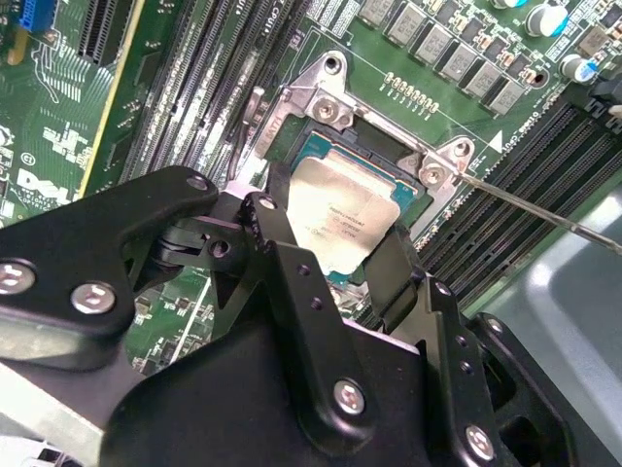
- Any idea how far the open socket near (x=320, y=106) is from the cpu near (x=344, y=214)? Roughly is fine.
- 0.04 metres
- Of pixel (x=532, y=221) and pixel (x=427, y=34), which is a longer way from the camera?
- pixel (x=532, y=221)
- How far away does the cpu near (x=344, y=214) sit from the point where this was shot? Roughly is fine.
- 0.15 metres
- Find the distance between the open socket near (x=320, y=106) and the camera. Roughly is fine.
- 0.13 metres
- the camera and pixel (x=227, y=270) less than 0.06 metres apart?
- no
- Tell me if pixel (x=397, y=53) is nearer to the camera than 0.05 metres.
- no
